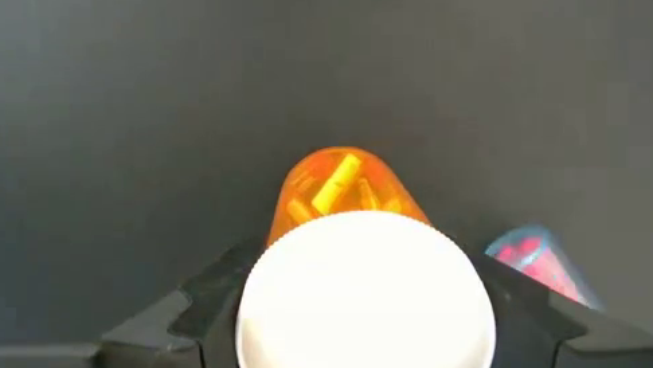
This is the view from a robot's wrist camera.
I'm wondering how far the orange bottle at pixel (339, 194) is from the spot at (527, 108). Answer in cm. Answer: 7.9
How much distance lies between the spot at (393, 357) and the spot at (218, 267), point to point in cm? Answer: 3.6
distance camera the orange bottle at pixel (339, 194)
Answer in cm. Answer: 11.0
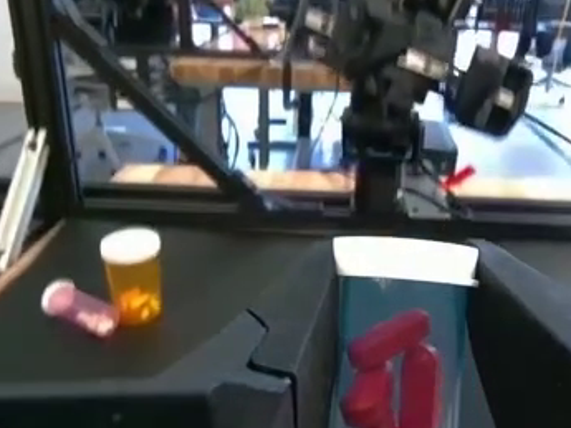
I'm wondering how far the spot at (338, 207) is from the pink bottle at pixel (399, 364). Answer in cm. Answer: 55.7
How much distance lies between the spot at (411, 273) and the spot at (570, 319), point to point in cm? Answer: 2.9
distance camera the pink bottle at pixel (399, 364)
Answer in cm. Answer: 9.0
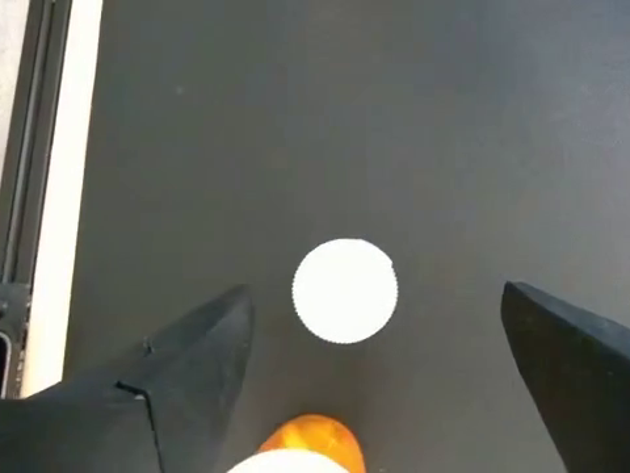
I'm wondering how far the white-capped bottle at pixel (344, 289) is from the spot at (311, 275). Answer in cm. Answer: 0.9
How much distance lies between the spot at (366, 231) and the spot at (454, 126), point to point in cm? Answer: 6.0
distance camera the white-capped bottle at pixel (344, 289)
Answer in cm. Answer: 10.9
